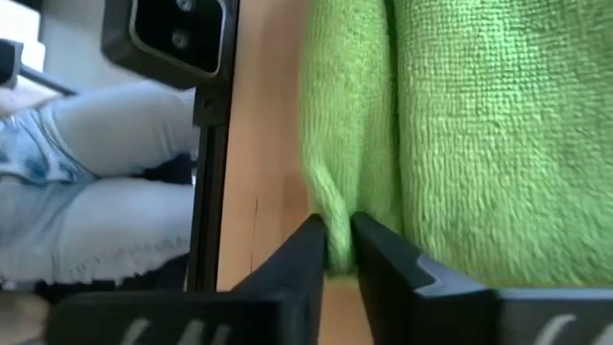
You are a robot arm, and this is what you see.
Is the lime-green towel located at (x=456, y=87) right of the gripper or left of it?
right
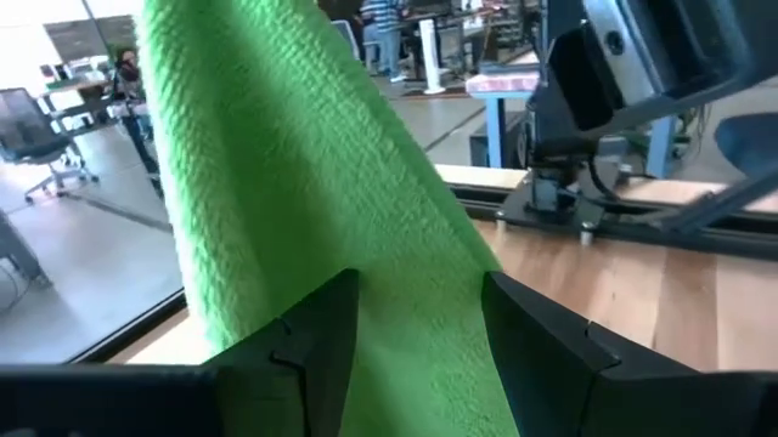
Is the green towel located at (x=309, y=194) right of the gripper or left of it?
left
